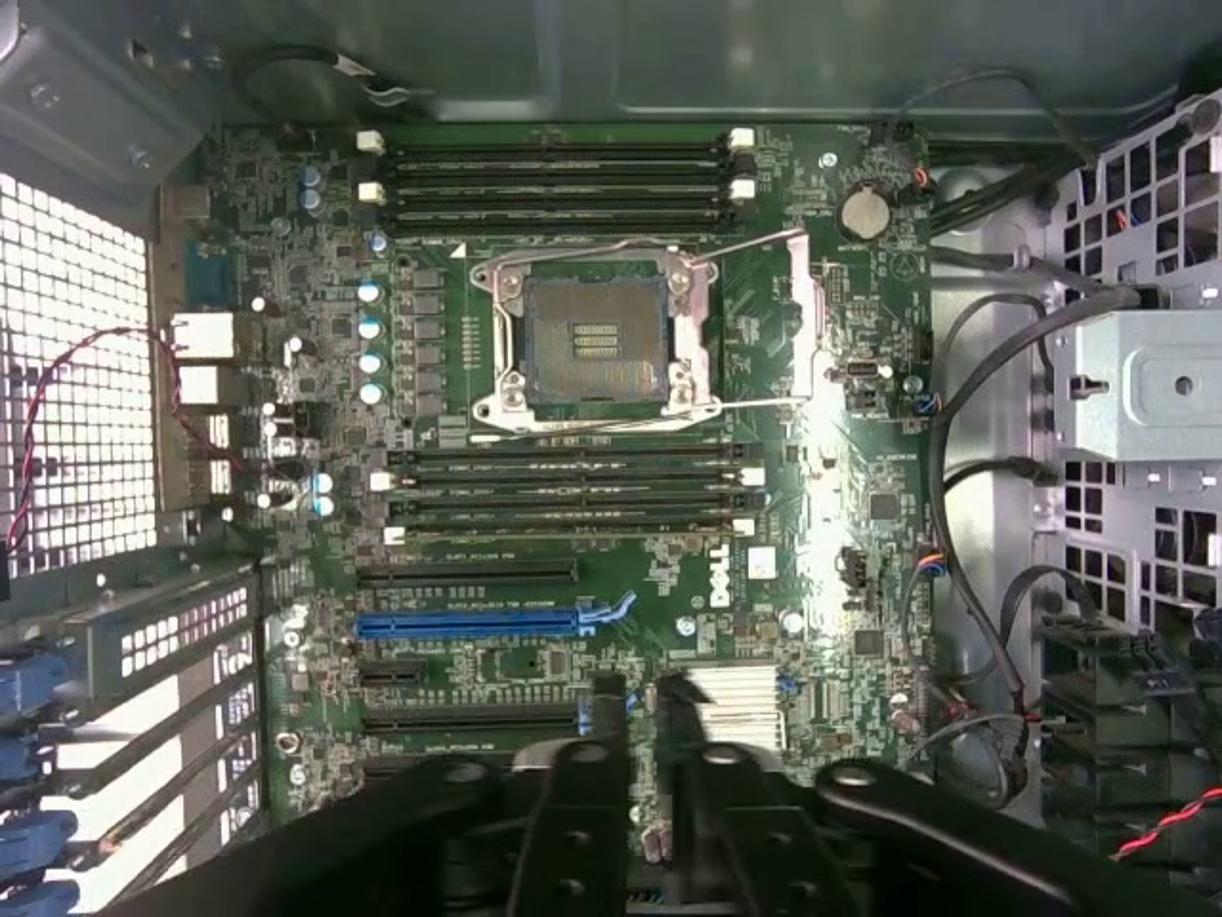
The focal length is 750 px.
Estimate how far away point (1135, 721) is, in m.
0.250
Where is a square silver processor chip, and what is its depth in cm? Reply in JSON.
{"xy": [596, 344], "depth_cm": 31.1}
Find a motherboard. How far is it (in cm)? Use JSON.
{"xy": [592, 402], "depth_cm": 31.2}
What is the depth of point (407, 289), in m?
0.309
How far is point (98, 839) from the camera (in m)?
0.208
